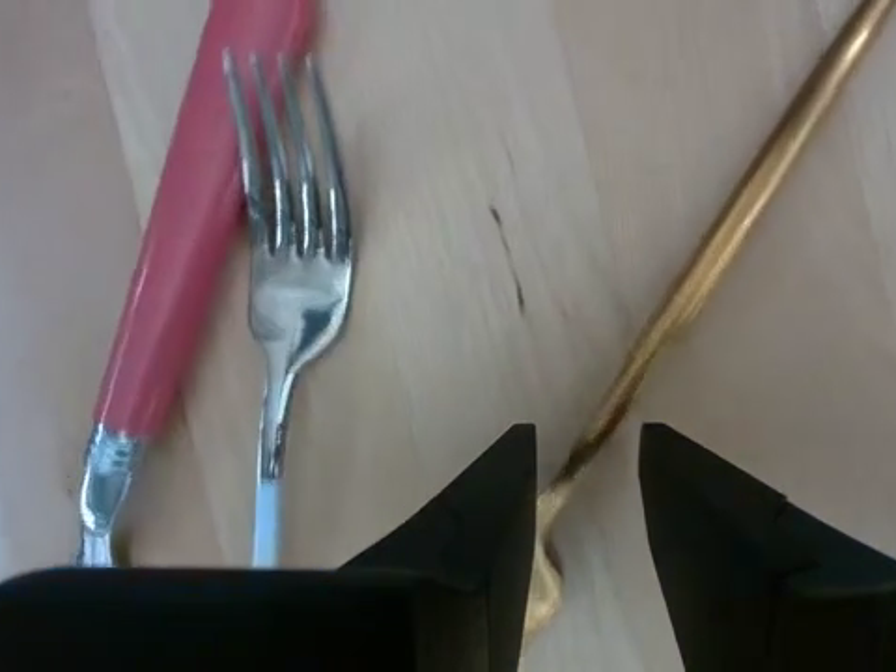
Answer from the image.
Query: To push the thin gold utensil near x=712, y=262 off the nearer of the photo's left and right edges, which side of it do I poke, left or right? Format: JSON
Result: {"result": "left"}
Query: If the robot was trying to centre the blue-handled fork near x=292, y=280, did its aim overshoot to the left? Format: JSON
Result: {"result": "no"}
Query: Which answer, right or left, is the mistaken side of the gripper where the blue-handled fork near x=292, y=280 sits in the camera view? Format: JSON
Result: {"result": "right"}
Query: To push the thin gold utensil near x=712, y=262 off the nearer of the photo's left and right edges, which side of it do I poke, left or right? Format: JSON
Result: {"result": "left"}
